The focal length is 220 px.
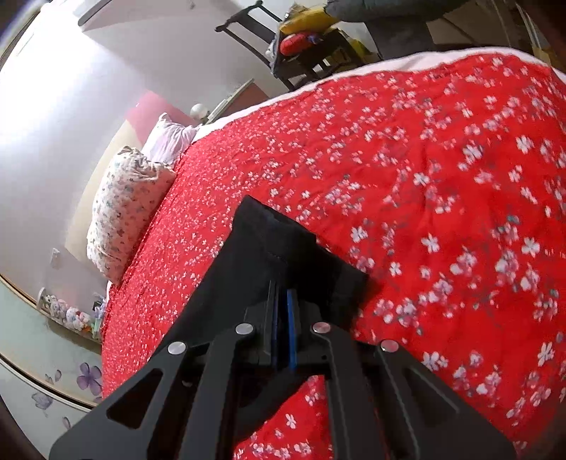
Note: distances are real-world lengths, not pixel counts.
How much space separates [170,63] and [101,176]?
3.531 ft

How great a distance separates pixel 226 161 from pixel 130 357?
553mm

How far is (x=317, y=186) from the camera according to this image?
20.2 centimetres

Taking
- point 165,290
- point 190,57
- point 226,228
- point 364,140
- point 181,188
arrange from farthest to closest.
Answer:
point 190,57 > point 181,188 > point 165,290 > point 226,228 > point 364,140

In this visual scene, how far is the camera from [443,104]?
0.129m

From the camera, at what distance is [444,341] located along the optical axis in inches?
2.80

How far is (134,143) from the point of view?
4.155 ft

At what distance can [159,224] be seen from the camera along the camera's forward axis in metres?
0.723

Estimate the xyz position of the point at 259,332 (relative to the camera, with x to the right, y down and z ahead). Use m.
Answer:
(-0.009, 0.040, 0.077)

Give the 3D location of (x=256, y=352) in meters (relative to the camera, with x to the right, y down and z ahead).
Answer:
(-0.009, 0.043, 0.066)

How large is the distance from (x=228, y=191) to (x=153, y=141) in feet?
4.274

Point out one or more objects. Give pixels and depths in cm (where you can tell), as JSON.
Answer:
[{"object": "bedspread", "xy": [442, 198], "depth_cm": 10.3}, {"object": "pants", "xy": [283, 244]}]

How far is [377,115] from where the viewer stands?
190 millimetres

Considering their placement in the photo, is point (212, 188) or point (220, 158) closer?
point (212, 188)

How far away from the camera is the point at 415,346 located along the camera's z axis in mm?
81

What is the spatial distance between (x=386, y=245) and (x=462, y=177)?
0.067 meters

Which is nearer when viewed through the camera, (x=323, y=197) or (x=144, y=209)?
(x=323, y=197)

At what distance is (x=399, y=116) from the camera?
0.551 feet
